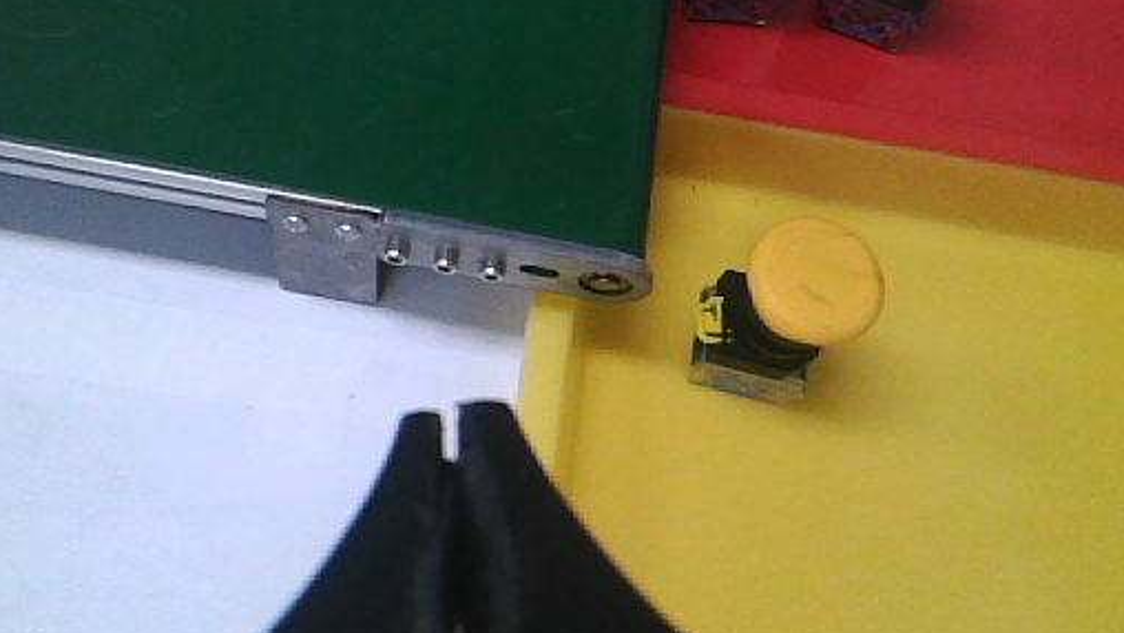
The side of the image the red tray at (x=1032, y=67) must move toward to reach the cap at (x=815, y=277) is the left.
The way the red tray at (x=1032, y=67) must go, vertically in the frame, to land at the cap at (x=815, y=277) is down.
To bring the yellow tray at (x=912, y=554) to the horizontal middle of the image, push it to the left.
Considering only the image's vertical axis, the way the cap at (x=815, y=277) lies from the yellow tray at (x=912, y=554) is up.
